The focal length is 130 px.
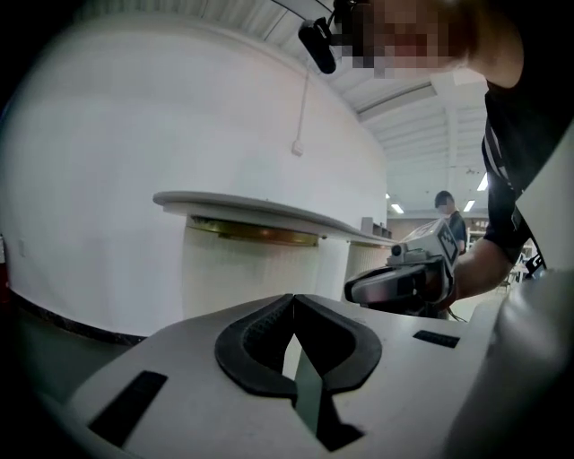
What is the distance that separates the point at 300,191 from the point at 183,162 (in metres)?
0.707

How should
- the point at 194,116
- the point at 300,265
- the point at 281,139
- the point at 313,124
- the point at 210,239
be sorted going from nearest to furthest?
1. the point at 210,239
2. the point at 300,265
3. the point at 194,116
4. the point at 281,139
5. the point at 313,124

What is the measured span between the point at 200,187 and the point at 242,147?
32.8cm

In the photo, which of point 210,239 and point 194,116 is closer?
point 210,239

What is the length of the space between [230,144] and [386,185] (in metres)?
2.354

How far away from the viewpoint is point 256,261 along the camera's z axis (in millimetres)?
223

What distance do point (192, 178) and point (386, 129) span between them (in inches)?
100.72

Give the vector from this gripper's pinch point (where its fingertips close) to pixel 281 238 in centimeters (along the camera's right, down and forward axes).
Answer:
(-2.4, -3.6, 12.8)

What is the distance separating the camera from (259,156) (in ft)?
2.425

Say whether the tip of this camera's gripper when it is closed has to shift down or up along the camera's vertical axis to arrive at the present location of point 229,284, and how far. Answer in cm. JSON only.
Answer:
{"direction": "down", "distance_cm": 4.2}

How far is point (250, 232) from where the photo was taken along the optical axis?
0.216m

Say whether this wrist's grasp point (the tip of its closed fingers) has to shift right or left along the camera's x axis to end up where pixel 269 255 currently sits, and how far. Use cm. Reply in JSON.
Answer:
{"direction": "left", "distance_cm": 4.4}

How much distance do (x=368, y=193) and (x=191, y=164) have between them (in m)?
1.752

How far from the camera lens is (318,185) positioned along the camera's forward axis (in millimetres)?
1016

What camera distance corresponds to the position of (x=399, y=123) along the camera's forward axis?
4.414 ft

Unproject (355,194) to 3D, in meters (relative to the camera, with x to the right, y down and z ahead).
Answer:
(0.695, -0.372, 1.338)

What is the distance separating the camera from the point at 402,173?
8.014ft

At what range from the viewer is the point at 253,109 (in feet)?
2.279

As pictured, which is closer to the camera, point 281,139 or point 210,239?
point 210,239

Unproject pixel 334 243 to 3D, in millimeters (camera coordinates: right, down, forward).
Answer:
(390, 126, 1146)

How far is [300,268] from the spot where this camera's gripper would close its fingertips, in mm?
161

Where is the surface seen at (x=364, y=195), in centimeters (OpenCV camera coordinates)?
(87.3, -39.0, 145.5)

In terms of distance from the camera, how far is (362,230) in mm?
1392

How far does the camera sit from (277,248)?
0.779 ft

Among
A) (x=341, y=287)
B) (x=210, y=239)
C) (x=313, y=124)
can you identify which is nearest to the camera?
(x=210, y=239)

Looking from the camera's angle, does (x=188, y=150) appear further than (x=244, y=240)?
Yes

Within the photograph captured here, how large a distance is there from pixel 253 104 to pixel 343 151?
3.081 ft
